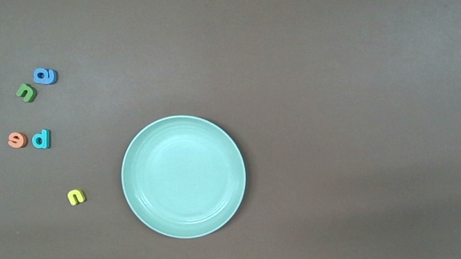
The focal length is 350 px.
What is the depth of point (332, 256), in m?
0.585
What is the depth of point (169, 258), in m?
0.594
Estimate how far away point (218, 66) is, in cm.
54.6
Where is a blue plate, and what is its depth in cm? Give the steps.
Location: (184, 173)
Edge pixels: (122, 177), (245, 177)
Apparent size = 245 - 122 = 123 px
Physical size ≈ 19.8 cm
Depth = focal length * physical size / apparent size = 350 * 19.8 / 123 = 56.3 cm
